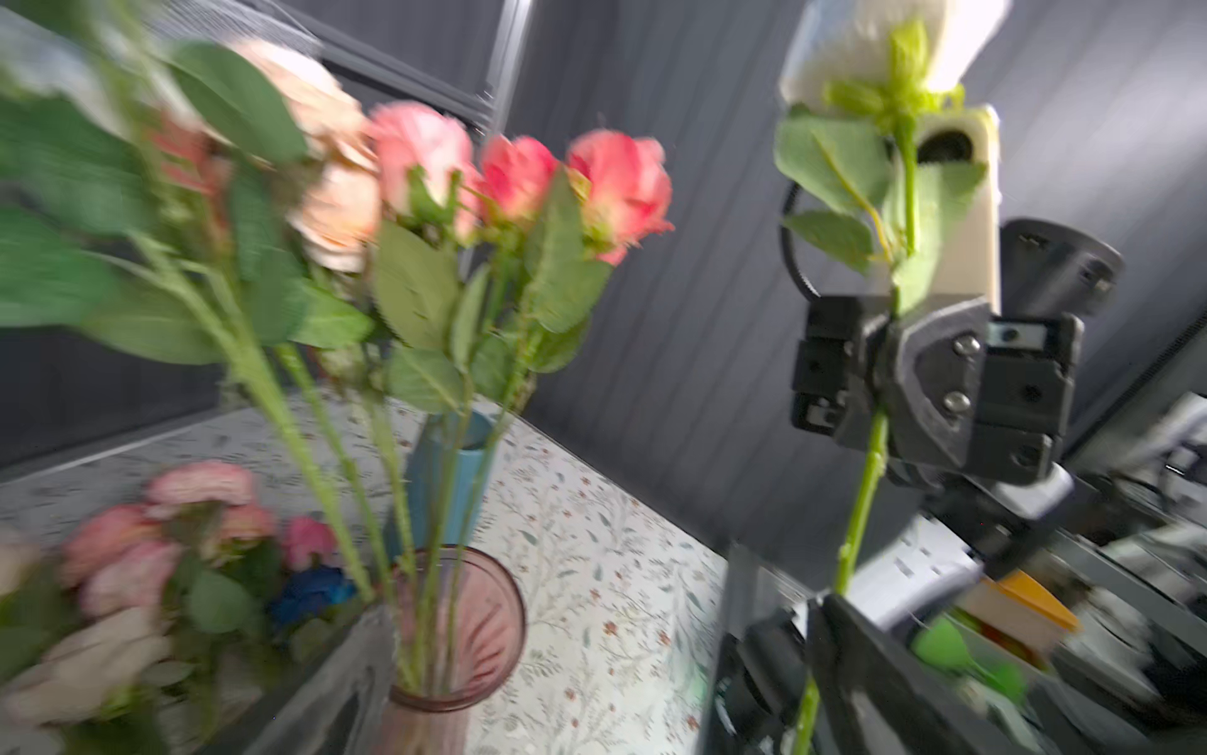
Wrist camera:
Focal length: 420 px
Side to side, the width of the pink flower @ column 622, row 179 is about 55 mm.
